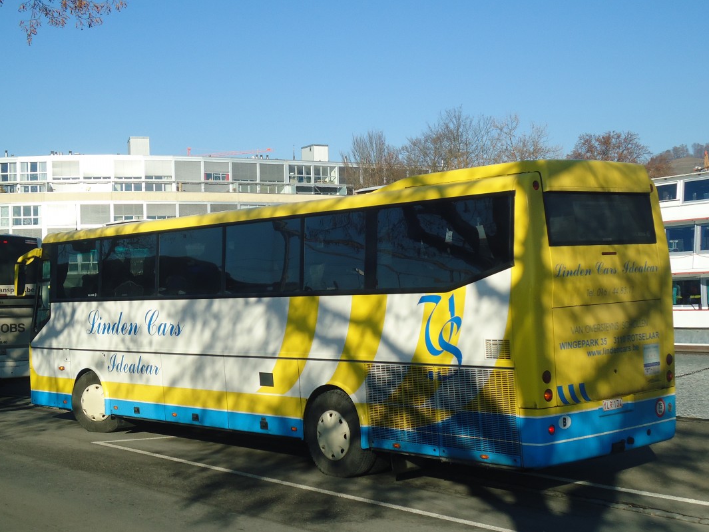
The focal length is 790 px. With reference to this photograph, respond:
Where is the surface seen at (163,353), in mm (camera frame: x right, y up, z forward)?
(-2872, -1311, 11848)

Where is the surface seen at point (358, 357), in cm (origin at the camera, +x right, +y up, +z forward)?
(5, -106, 918)

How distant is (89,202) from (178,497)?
214 ft

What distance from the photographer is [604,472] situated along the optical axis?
953 cm

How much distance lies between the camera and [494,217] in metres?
7.93

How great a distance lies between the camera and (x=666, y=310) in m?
8.69

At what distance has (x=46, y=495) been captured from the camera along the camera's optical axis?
8.74 meters

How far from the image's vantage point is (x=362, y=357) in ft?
30.0

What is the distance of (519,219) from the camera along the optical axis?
7732 mm

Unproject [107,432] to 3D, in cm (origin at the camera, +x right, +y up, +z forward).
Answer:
(-417, -281, 1330)

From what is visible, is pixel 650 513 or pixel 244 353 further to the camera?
pixel 244 353

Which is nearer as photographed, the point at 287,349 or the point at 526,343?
the point at 526,343

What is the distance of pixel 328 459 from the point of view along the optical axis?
376 inches

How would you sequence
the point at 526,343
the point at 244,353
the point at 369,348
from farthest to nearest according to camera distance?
the point at 244,353, the point at 369,348, the point at 526,343

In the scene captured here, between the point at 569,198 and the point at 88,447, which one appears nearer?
the point at 569,198

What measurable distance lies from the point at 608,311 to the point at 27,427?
10.4 m

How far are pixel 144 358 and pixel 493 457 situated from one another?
6.40 m

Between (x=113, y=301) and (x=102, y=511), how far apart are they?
5.11 m

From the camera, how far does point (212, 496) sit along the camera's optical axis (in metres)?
8.66

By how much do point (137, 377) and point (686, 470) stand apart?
26.2 ft

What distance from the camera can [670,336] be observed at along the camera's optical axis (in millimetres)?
8738

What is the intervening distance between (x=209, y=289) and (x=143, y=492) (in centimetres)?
324

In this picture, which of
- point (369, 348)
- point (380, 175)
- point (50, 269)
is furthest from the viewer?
point (380, 175)
